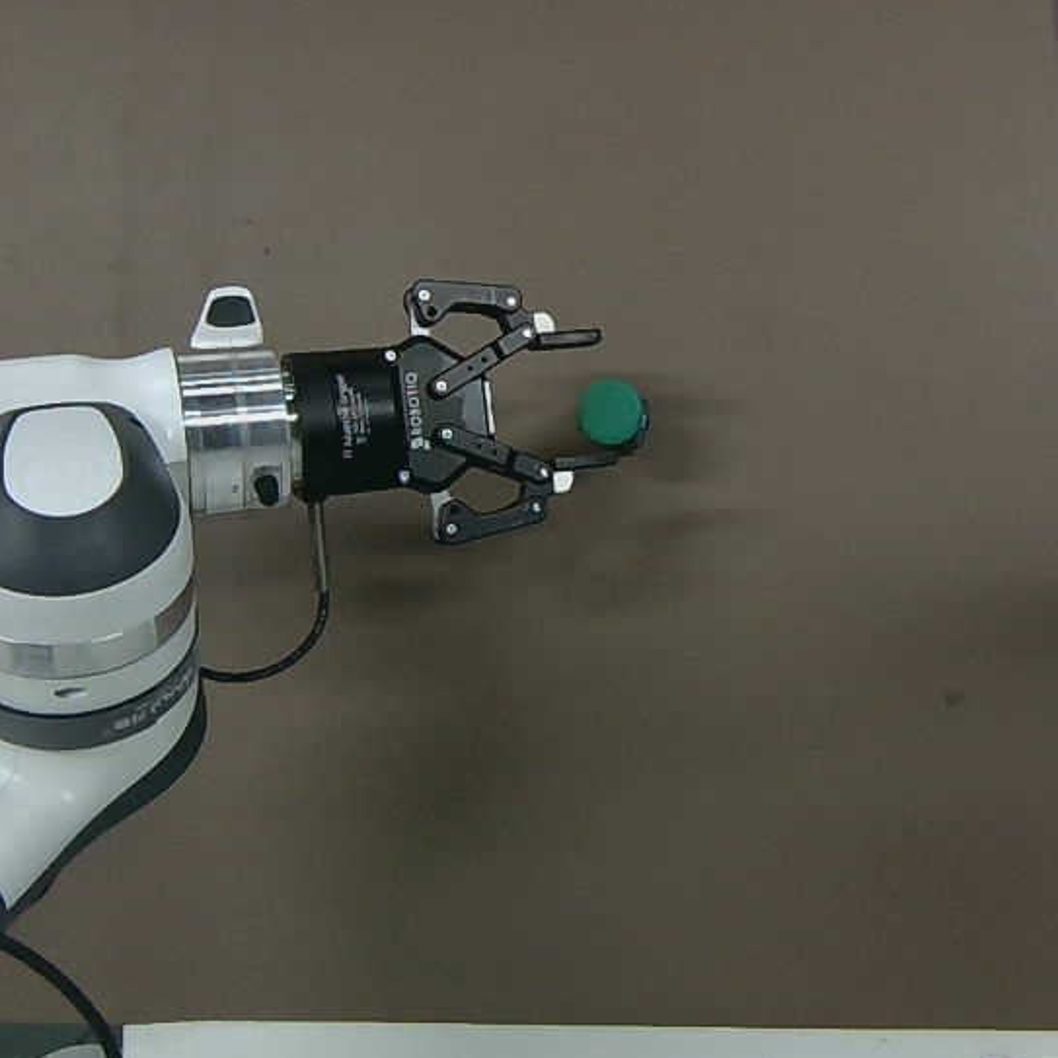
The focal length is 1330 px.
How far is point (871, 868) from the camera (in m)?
0.830
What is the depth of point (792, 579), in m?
0.840
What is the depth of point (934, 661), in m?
0.839
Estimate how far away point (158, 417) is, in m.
0.614
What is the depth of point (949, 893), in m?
0.826
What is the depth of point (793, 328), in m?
0.854
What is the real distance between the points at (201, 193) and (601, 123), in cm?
26.1
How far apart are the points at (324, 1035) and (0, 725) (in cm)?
36.4
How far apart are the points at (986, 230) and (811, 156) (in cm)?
12.4
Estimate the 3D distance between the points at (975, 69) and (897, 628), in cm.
36.7
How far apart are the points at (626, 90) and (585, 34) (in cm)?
4.7
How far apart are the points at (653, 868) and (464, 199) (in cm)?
44.0
